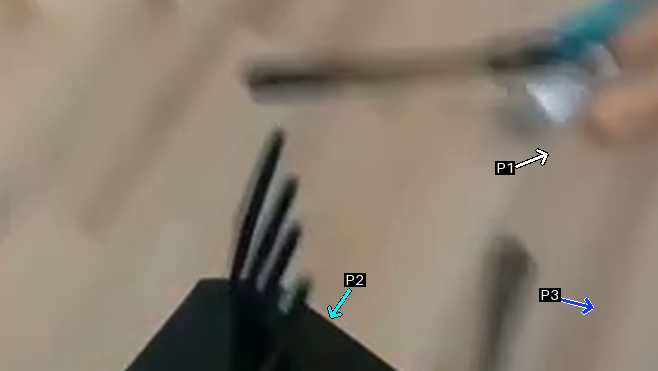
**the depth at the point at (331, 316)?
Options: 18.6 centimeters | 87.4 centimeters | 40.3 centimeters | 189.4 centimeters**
40.3 centimeters

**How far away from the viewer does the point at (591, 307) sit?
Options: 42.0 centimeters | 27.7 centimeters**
42.0 centimeters

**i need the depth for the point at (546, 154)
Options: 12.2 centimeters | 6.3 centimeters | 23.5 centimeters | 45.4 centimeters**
45.4 centimeters

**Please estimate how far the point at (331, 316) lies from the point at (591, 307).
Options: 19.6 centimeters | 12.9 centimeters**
12.9 centimeters

